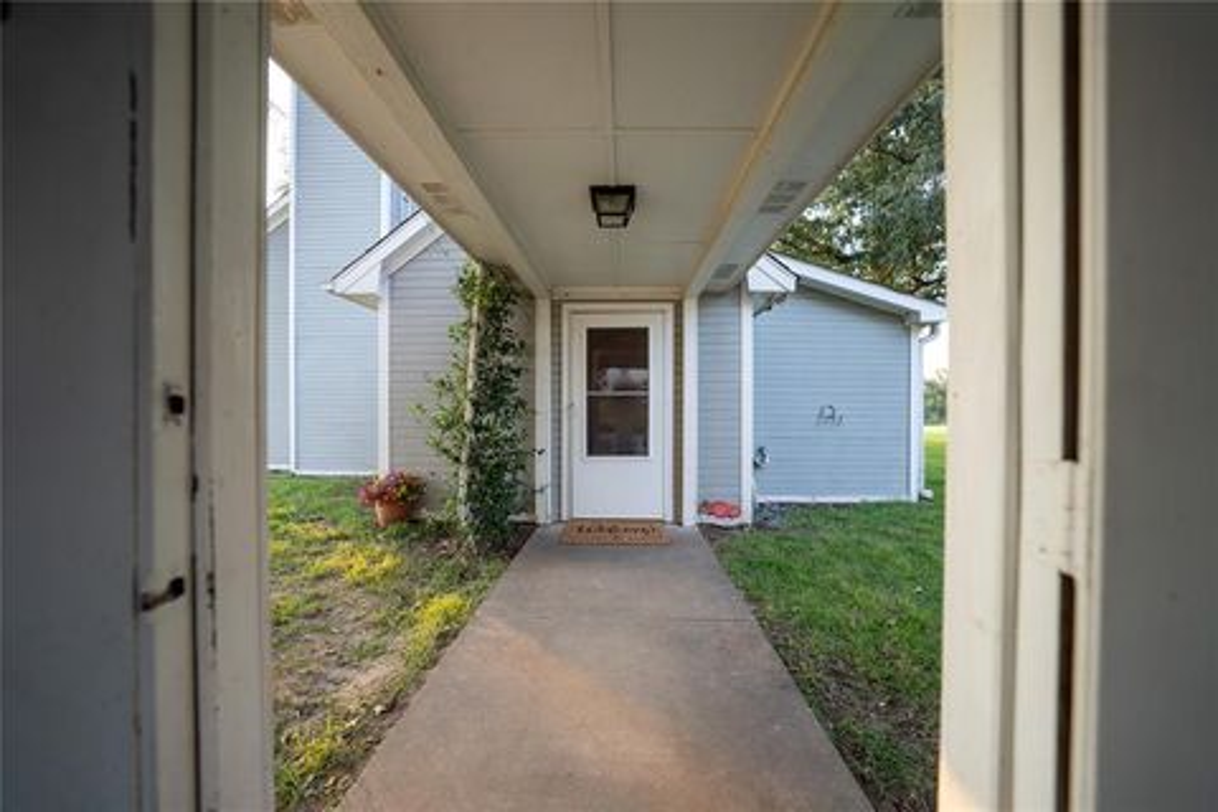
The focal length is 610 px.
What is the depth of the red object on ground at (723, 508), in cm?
580.5
